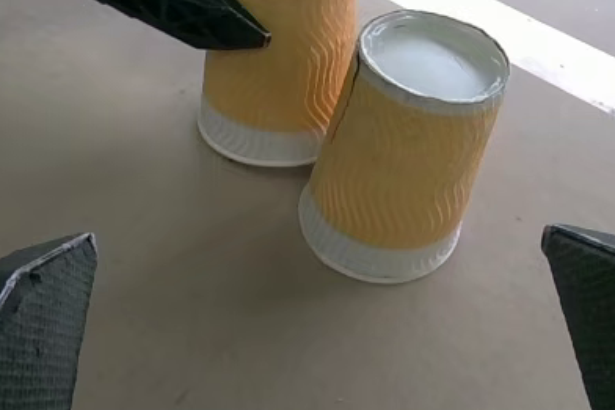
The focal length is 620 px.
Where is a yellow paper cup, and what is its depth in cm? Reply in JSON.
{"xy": [385, 198], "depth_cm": 22.5}
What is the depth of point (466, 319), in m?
0.23
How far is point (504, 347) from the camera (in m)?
0.22
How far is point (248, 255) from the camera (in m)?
0.24
